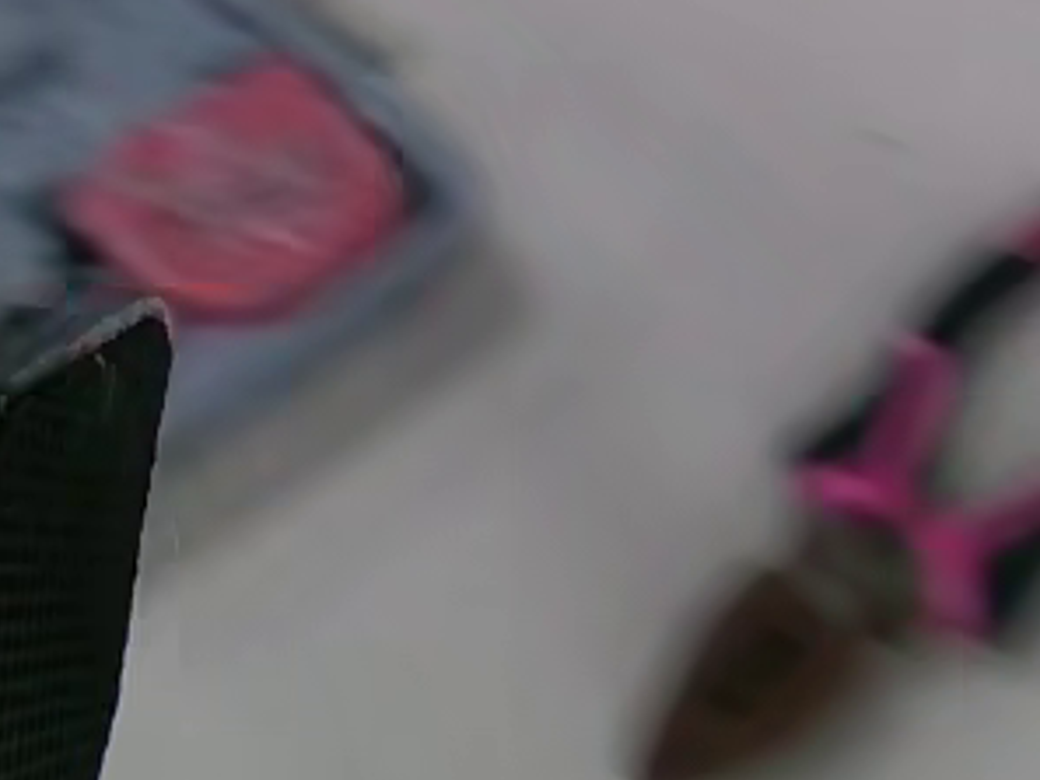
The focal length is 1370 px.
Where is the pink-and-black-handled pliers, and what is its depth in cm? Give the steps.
Position in the image: (891, 561)
Edge pixels: (817, 438), (1007, 628)
Apparent span = √((1007 − 817)² + (628 − 438)²) = 269 px
True span ≈ 4.6 cm
Depth = focal length × true span / apparent span = 1370 × 4.6 / 269 = 23.4 cm
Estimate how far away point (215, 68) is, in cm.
31.0
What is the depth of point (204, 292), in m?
0.251
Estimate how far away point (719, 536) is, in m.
0.247
